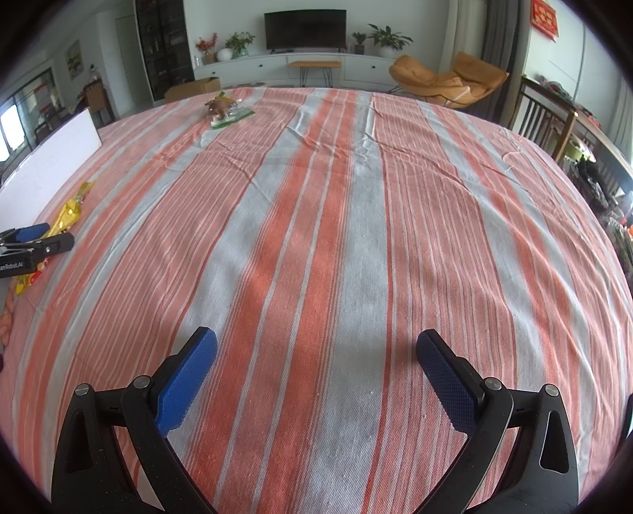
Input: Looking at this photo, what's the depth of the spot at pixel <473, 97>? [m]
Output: It's 1.102 m away.
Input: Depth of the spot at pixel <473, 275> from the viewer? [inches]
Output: That's 5.0 in.
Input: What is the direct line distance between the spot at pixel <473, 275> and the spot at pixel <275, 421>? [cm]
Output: About 13.5 cm, straight-line.
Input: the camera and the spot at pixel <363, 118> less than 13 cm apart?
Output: no
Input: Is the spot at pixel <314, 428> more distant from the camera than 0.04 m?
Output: yes
